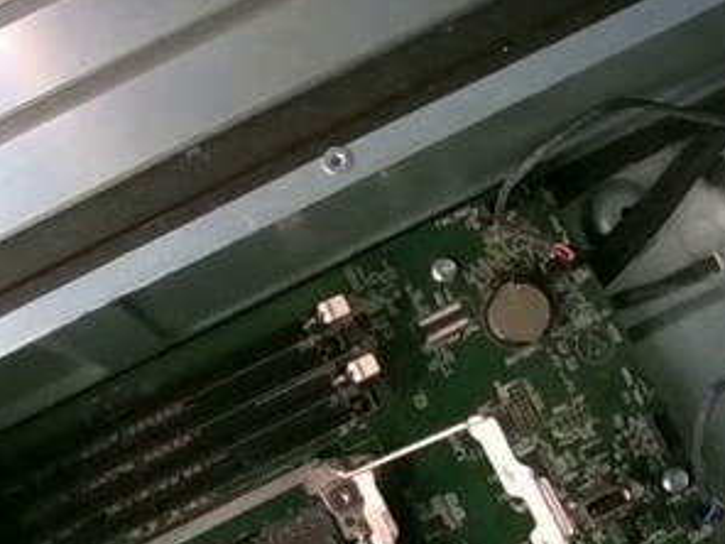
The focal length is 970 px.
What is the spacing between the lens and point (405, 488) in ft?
1.025

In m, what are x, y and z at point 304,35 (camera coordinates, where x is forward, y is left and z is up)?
(0.344, 0.021, 0.081)

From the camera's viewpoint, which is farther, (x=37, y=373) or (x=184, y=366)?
(x=184, y=366)

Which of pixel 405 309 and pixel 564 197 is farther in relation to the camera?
pixel 564 197

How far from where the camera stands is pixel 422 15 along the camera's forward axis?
1.136ft

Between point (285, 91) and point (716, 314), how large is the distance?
0.167 m

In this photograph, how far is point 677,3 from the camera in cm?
18.6

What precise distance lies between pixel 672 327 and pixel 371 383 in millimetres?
109

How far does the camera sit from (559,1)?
0.612ft

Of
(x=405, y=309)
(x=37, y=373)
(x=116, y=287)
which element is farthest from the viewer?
(x=405, y=309)

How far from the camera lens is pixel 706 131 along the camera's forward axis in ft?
1.119

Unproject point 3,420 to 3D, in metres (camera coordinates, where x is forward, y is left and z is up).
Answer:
(0.302, 0.116, -0.048)

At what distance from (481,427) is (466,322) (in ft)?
0.115

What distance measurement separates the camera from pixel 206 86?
341 millimetres

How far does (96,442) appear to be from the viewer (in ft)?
1.005

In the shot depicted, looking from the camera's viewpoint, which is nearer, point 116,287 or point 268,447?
point 116,287

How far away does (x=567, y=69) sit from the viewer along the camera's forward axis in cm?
18.2

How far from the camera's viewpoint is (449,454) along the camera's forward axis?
31.5 centimetres

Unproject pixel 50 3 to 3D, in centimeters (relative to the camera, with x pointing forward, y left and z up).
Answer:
(34.2, 11.1, 9.5)

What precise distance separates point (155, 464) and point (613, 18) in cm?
19.8

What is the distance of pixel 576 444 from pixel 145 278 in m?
0.191

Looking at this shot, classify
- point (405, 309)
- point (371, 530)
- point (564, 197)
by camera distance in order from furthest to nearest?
1. point (564, 197)
2. point (405, 309)
3. point (371, 530)

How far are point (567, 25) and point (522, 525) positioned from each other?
0.182 meters
